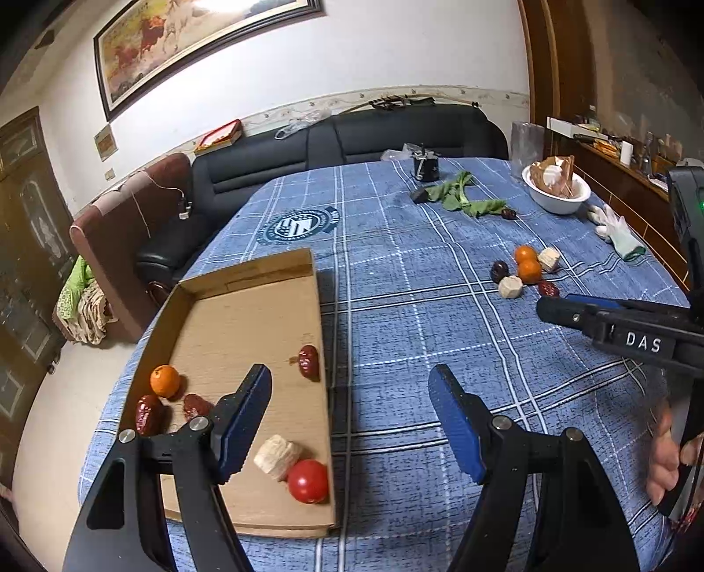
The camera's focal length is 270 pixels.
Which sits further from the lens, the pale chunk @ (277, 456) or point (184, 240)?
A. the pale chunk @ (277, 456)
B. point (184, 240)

B

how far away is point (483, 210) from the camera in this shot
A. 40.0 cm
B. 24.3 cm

A

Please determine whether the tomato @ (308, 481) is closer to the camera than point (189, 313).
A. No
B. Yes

B

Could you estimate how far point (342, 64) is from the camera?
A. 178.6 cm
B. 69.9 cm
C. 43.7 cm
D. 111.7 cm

D

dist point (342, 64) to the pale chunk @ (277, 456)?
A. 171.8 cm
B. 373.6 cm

A

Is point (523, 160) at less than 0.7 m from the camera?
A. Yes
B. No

A

